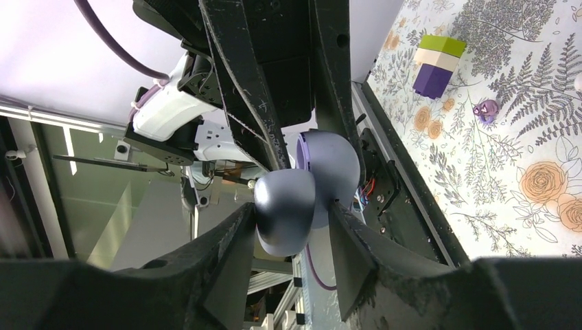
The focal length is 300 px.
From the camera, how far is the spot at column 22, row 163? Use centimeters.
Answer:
250.3 centimeters
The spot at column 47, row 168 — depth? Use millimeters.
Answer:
2623 millimeters
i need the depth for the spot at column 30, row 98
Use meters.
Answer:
0.764 meters
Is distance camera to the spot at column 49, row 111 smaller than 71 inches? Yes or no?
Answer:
yes
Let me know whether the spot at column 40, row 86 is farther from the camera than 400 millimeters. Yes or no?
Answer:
yes
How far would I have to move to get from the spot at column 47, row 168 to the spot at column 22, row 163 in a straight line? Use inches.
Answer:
6.7 inches
